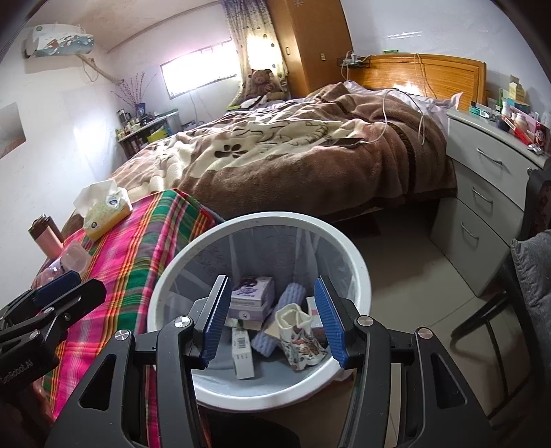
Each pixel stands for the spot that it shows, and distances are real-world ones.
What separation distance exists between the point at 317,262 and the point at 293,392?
0.590 feet

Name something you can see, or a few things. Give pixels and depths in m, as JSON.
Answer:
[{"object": "purple drink carton", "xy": [253, 296], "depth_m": 0.256}, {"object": "white bin", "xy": [358, 262], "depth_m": 0.191}, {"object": "patterned paper cup", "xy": [301, 336], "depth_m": 0.202}]

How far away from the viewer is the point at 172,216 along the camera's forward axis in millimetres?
399

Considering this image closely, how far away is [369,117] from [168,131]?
2.081m

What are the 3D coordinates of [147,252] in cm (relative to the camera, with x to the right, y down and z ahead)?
(-19.0, 3.7, 28.9)

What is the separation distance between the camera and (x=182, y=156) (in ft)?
2.732

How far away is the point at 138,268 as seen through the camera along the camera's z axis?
264 mm

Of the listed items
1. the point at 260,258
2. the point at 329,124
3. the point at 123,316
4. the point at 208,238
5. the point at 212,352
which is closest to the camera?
the point at 212,352

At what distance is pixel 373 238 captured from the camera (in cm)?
84.9

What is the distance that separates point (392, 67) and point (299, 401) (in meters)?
1.656

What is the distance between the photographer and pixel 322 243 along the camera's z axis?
0.251m

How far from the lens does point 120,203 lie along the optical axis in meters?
0.395

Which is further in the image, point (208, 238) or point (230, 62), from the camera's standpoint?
point (230, 62)

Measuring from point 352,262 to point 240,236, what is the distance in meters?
0.161

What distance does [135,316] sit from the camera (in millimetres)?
199

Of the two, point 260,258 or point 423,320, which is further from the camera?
point 423,320

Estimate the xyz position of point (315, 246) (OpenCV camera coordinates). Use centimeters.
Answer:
(5.7, 2.2, 26.2)

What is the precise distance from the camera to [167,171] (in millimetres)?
715
